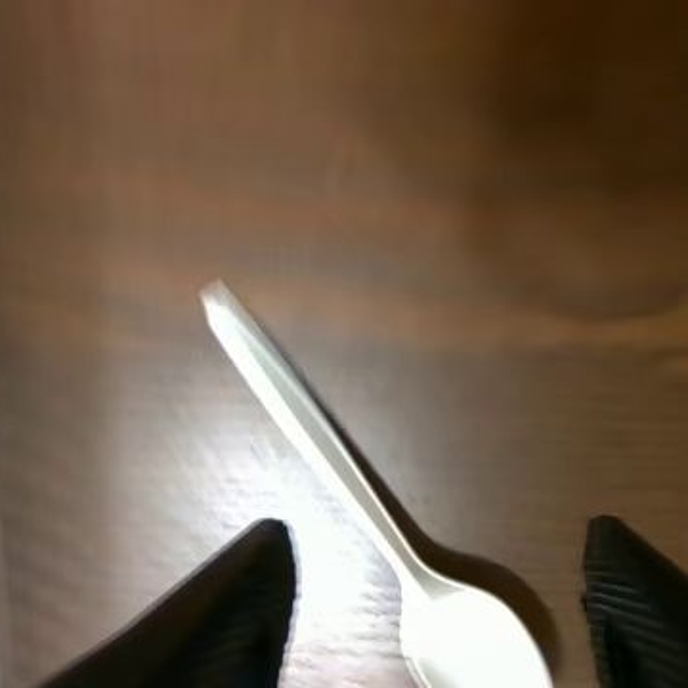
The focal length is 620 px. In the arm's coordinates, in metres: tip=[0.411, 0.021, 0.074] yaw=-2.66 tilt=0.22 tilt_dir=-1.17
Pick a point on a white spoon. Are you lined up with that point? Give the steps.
White spoon: at (469, 648)
Going straight down, the gripper lands at: (424, 400)
Offset right in the image ~ 0.014 m
Offset up in the image ~ -0.085 m
Image right, in the arm's axes = (cos(yaw), sin(yaw)) = (cos(-2.66), sin(-2.66)) = (-0.886, -0.463)
Image up, in the arm's axes = (-sin(yaw), cos(yaw)) = (0.463, -0.886)
Move = offset right * image right + offset up * image up = 0.014 * (-0.886, -0.463) + (-0.085) * (0.463, -0.886) = (-0.052, 0.069) m
Goal = tip + move = (0.411, 0.021) + (-0.052, 0.069) = (0.359, 0.090) m
Length of the move = sqrt((-0.052)**2 + 0.069**2) = 0.086 m
Lined up (within 0.02 m)? 0.086 >= 0.02, so no
